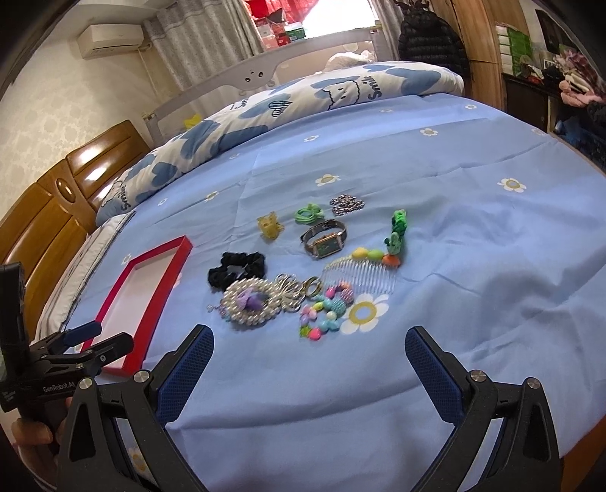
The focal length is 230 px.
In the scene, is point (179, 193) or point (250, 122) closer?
point (179, 193)

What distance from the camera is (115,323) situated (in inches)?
12.96

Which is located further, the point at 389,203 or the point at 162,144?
the point at 162,144

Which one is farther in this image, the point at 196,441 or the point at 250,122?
the point at 250,122

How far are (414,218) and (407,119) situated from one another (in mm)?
503

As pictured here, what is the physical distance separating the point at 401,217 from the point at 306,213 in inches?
6.28

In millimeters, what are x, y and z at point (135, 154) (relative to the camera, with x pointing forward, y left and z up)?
(1275, 1312, 806)

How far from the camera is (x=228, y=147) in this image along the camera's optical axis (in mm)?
863

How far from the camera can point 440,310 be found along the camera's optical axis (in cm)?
16.5

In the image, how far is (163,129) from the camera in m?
1.40

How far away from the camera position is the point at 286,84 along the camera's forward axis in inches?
36.20

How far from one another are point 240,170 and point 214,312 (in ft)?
1.64

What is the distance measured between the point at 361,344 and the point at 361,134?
55.8cm

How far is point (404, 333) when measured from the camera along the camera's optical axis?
0.17 metres

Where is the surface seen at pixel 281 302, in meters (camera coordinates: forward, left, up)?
(0.245, 0.027, -0.045)

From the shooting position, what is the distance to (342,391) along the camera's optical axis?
0.16 metres

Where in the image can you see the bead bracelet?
(325, 312)

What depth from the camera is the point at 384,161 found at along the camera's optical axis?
1.353 ft
